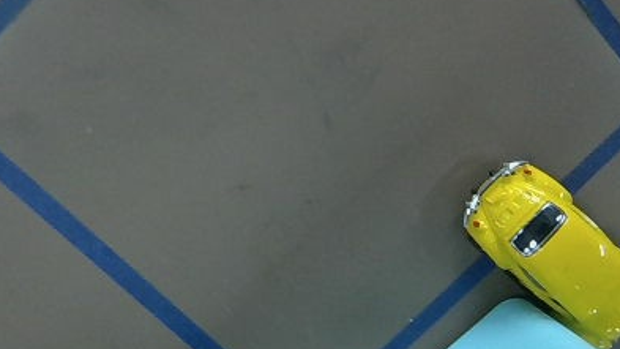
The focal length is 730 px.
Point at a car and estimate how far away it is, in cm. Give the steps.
Position in the image: (526, 220)
Edges: (525, 286), (592, 219)
Apparent size = sqrt((592 - 525)**2 + (286 - 219)**2) = 95 px
Real size ~ 4.2 cm
Distance = focal length * real size / apparent size = 730 * 4.2 / 95 = 32.3 cm
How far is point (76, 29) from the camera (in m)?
0.305
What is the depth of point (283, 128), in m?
0.327
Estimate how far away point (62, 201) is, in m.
0.321
